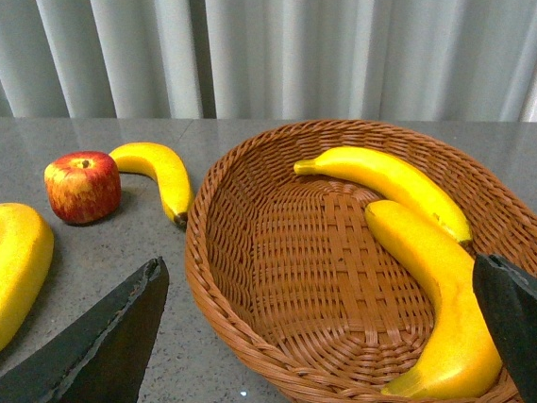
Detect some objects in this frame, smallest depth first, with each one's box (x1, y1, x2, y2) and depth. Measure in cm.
1. yellow banana: [364, 200, 502, 399]; 19.4 cm
2. red apple: [43, 151, 121, 225]; 35.8 cm
3. yellow banana: [294, 146, 472, 243]; 37.5 cm
4. yellow banana: [109, 143, 194, 227]; 42.4 cm

